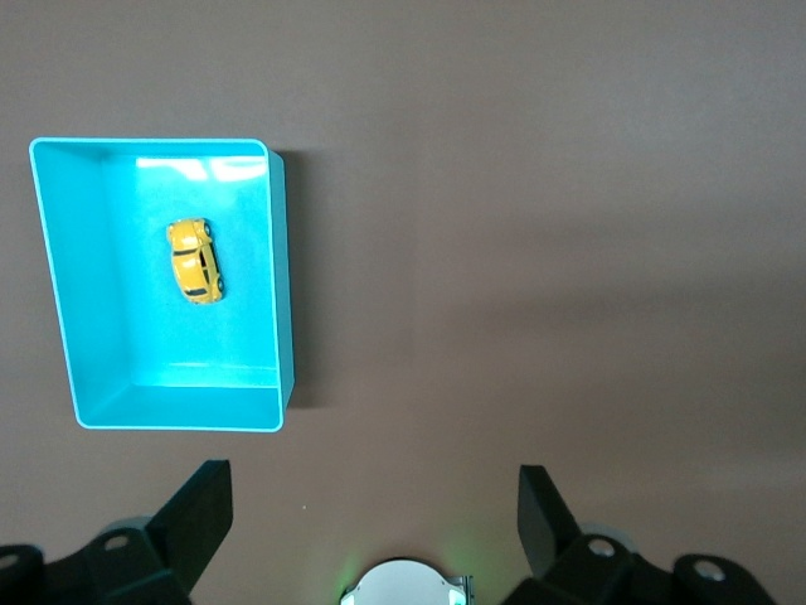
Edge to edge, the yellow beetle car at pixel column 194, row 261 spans five centimetres.
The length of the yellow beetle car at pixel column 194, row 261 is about ten centimetres.
